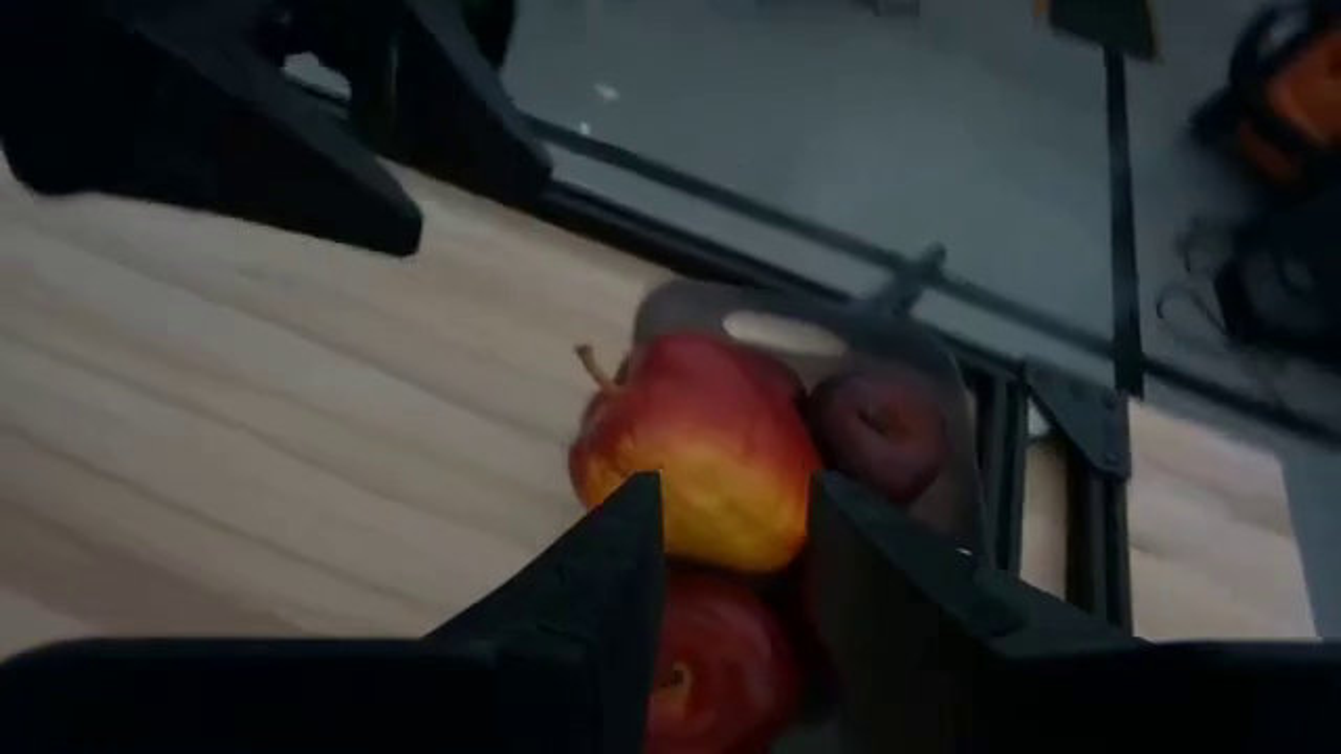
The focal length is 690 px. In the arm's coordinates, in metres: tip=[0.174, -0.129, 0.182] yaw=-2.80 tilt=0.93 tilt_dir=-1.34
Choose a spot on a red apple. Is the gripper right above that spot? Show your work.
Red apple: at (702, 669)
Where the gripper would land: (634, 685)
Gap right in the picture: about 0.013 m
Gap up in the picture: about -0.007 m, after correcting for the viewing angle (in raw pixels, the point is above the landing spot)
Picture right, in the arm's axes = (cos(yaw), sin(yaw)) = (cos(-2.80), sin(-2.80)) = (-0.942, -0.335)
Picture up, in the arm's axes = (-sin(yaw), cos(yaw)) = (0.335, -0.942)
Move = gap right * picture right + gap up * picture up = 0.013 * (-0.942, -0.335) + (-0.007) * (0.335, -0.942) = (-0.015, 0.002) m
Goal = tip + move = (0.174, -0.129) + (-0.015, 0.002) = (0.159, -0.127) m
Length of the move = sqrt((-0.015)^2 + 0.002^2) = 0.015 m
Lined up (within 0.02 m)? 0.015 < 0.02, so yes
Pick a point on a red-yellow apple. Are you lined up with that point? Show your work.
Red-yellow apple: at (692, 453)
Where the gripper would land: (634, 685)
Gap right in the picture: about 0.006 m
Gap up in the picture: about 0.049 m
Picture right, in the arm's axes = (cos(yaw), sin(yaw)) = (cos(-2.80), sin(-2.80)) = (-0.942, -0.335)
Picture up, in the arm's axes = (-sin(yaw), cos(yaw)) = (0.335, -0.942)
Move = gap right * picture right + gap up * picture up = 0.006 * (-0.942, -0.335) + 0.049 * (0.335, -0.942) = (0.011, -0.048) m
Goal = tip + move = (0.174, -0.129) + (0.011, -0.048) = (0.185, -0.177) m
Length of the move = sqrt(0.011^2 + (-0.048)^2) = 0.049 m
Lined up (within 0.02 m)? 0.049 >= 0.02, so no
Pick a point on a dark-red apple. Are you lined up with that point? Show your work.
Dark-red apple: at (881, 428)
Where the gripper would land: (634, 685)
Gap right in the picture: about 0.089 m
Gap up in the picture: about 0.086 m
Picture right, in the arm's axes = (cos(yaw), sin(yaw)) = (cos(-2.80), sin(-2.80)) = (-0.942, -0.335)
Picture up, in the arm's axes = (-sin(yaw), cos(yaw)) = (0.335, -0.942)
Move = gap right * picture right + gap up * picture up = 0.089 * (-0.942, -0.335) + 0.086 * (0.335, -0.942) = (-0.055, -0.111) m
Goal = tip + move = (0.174, -0.129) + (-0.055, -0.111) = (0.119, -0.240) m
Length of the move = sqrt((-0.055)^2 + (-0.111)^2) = 0.124 m
Lined up (within 0.02 m)? 0.124 >= 0.02, so no
